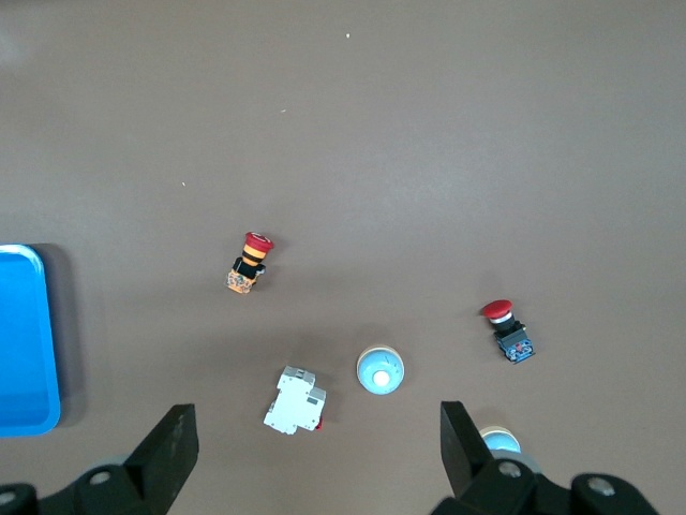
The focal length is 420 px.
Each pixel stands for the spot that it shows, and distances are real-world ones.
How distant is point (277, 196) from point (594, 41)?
0.456 metres

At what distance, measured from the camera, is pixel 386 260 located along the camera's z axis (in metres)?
0.560

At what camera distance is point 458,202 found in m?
0.550

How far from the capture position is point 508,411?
571 millimetres

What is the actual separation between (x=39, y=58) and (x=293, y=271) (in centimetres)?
44.7

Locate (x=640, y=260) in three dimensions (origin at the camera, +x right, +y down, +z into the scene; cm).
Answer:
(39.2, 0.1, 54.6)

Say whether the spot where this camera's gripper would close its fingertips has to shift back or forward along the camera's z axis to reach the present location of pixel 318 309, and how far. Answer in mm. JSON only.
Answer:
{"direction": "forward", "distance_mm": 406}

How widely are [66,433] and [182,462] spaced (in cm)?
60.8

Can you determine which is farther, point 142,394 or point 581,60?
point 142,394

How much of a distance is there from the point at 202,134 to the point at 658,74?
0.598 m

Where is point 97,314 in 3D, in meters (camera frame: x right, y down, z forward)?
(-0.350, 0.079, 0.581)

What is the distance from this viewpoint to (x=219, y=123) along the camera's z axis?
21.77 inches

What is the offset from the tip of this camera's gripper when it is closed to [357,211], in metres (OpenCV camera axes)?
(0.027, -0.123, 0.393)

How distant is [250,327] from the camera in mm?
575

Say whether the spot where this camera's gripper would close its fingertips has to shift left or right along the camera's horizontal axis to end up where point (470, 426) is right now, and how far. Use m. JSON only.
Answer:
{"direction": "right", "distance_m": 0.049}

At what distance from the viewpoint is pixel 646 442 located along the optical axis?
1.856 feet

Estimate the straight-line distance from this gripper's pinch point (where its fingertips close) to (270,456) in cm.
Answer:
48.9

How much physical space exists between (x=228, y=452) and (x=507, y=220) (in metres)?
0.505

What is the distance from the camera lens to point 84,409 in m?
0.593

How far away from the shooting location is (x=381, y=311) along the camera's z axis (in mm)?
567

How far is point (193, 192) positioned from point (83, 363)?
0.294m

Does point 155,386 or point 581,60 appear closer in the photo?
point 581,60

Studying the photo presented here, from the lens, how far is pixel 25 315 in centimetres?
58.1

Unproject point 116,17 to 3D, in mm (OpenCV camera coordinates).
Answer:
(-305, -321, 546)

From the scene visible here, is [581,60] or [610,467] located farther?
[610,467]
